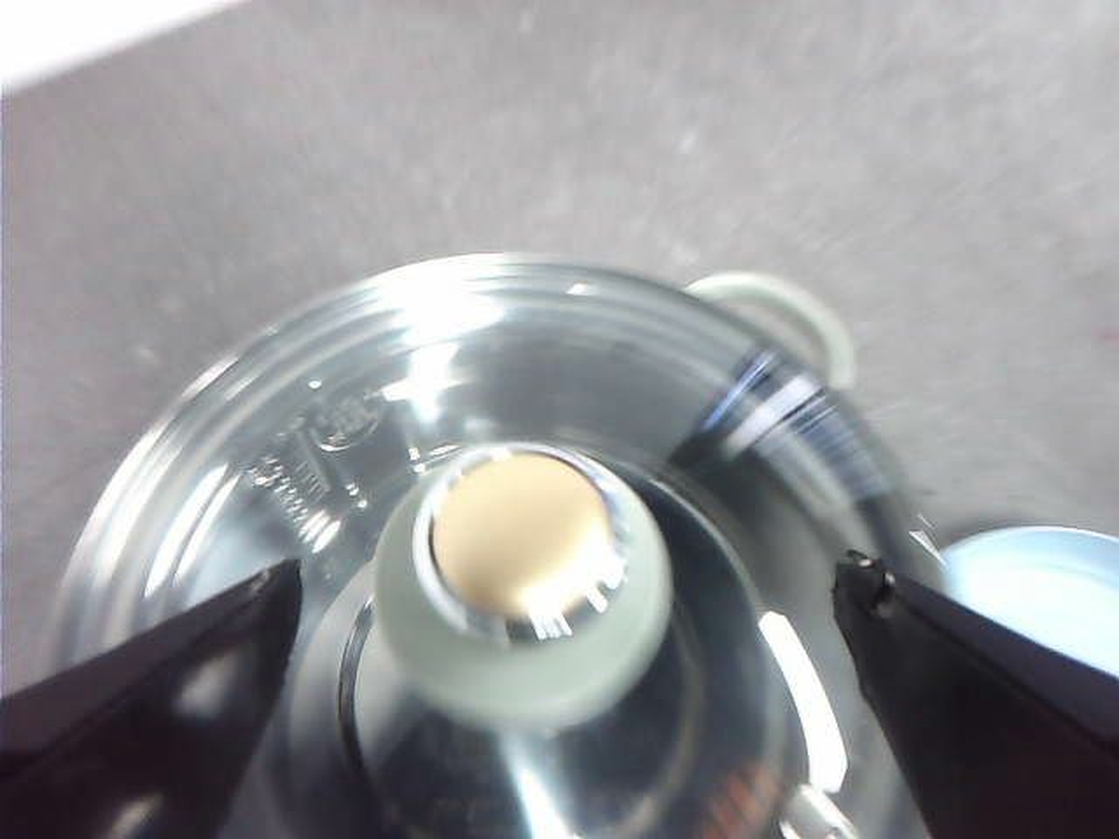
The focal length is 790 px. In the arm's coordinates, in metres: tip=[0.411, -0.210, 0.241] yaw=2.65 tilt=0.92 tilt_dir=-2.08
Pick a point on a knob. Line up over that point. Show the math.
Knob: at (521, 574)
Going straight down, the gripper lands at: (567, 664)
Gap right in the image ≈ -0.010 m
Gap up in the image ≈ 0.014 m
Image right, in the arm's axes = (cos(yaw), sin(yaw)) = (cos(2.65), sin(2.65)) = (-0.882, 0.472)
Image up, in the arm's axes = (-sin(yaw), cos(yaw)) = (-0.472, -0.882)
Move = gap right · image right + gap up · image up = -0.010 · (-0.882, 0.472) + 0.014 · (-0.472, -0.882) = (0.002, -0.017) m
Target = tip + move = (0.411, -0.210) + (0.002, -0.017) = (0.413, -0.227) m
Length of the move = √(0.002² + (-0.017)²) = 0.017 m
Lined up before moving (within 0.02 m)? 0.017 < 0.02, so yes
